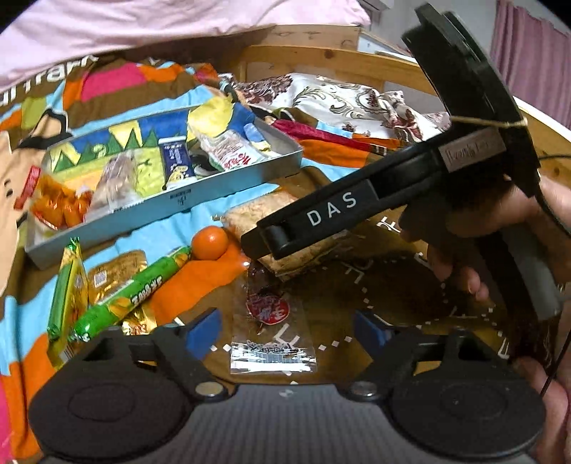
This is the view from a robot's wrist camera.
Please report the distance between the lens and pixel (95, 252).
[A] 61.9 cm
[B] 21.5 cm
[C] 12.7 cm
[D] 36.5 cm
B

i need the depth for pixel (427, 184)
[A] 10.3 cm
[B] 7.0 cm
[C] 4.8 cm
A

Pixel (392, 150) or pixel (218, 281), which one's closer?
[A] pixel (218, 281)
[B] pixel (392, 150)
A

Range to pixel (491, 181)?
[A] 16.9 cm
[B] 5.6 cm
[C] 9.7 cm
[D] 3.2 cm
C

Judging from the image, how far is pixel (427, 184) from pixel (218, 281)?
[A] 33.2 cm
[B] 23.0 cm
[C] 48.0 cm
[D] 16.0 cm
D

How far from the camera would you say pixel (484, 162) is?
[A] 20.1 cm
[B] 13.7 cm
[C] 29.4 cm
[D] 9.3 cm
D

